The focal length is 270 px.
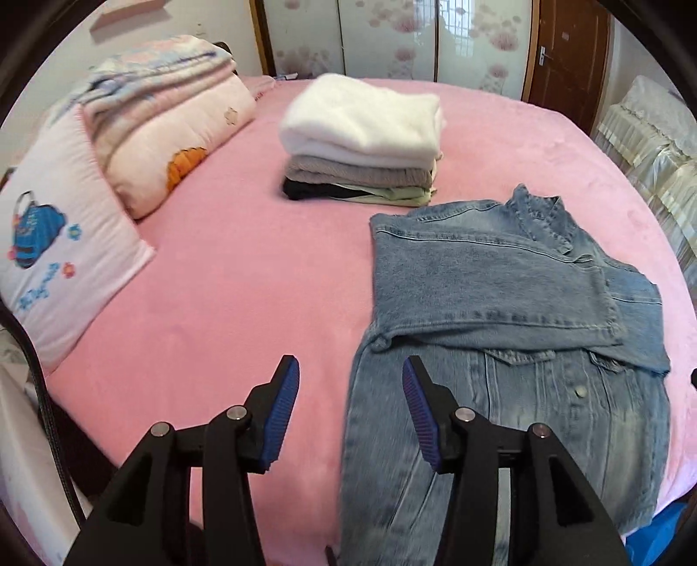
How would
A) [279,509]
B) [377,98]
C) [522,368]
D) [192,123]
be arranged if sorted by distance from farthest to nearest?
[192,123]
[377,98]
[522,368]
[279,509]

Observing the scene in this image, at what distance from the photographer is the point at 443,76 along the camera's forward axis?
1.372 m

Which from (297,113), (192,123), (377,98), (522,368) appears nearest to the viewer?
(522,368)

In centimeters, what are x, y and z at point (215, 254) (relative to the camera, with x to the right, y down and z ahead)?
(-21.2, -6.6, 39.3)

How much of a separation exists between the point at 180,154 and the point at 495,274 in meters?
0.718

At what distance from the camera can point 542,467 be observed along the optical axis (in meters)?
0.048

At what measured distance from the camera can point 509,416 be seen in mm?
219

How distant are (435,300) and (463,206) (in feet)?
0.645

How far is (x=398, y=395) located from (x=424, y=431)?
0.574 ft

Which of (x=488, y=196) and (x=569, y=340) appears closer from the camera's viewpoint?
(x=569, y=340)

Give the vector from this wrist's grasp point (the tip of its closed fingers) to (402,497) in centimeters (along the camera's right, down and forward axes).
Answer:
(5.2, 15.3, 6.3)

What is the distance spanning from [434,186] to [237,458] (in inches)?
20.36

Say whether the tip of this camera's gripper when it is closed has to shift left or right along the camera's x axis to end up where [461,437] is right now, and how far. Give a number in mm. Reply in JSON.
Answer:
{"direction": "right", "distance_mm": 35}

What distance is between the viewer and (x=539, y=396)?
0.736ft

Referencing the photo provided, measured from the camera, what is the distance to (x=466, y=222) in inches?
14.95

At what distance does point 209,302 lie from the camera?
34.1 centimetres

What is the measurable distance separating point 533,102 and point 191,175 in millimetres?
2784

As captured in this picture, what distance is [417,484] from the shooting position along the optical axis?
0.650ft

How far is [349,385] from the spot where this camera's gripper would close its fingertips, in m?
0.142

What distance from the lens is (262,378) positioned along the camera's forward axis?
0.905 feet

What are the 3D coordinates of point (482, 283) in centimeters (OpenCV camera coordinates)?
(17.4, -1.5, 31.4)

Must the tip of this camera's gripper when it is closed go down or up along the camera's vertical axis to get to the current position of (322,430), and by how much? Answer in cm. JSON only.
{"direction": "down", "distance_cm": 9.8}

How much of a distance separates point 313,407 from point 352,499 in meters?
0.103

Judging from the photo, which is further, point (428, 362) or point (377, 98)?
point (377, 98)

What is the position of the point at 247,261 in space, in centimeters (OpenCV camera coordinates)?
(-14.8, -5.1, 37.8)

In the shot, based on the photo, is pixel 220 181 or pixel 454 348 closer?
pixel 454 348

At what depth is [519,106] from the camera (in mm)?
853
